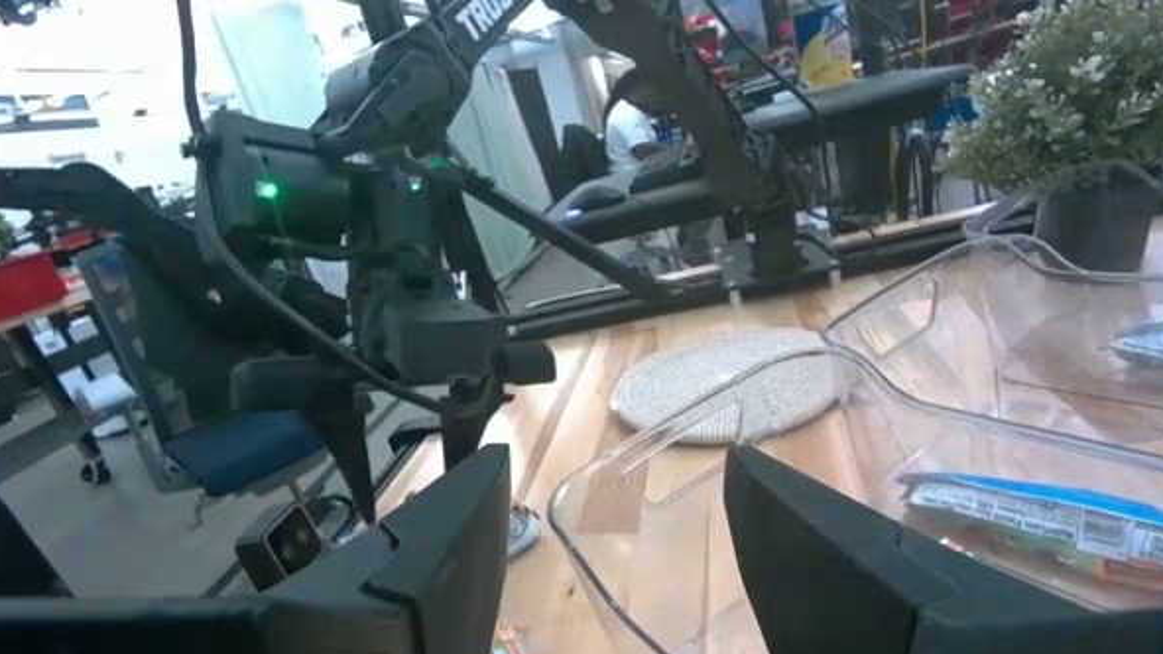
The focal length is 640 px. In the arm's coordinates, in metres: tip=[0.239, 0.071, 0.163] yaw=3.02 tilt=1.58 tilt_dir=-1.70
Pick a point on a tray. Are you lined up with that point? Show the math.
Tray: pixel (638, 521)
Spot straight below the gripper: below the image
Error right in the image ~ -0.005 m
Error up in the image ~ 0.253 m
Image right, in the arm's axes = (cos(yaw), sin(yaw)) = (cos(3.02), sin(3.02)) = (-0.993, 0.121)
Image up, in the arm's axes = (-sin(yaw), cos(yaw)) = (-0.121, -0.993)
Move = error right * image right + error up * image up = -0.005 * (-0.993, 0.121) + 0.253 * (-0.121, -0.993) = (-0.026, -0.252) m
New position = tip + move = (0.239, 0.071) + (-0.026, -0.252) = (0.213, -0.181) m
Distance to move = sqrt((-0.026)**2 + (-0.252)**2) = 0.253 m
Lined up (within 0.02 m)? 0.253 >= 0.02, so no
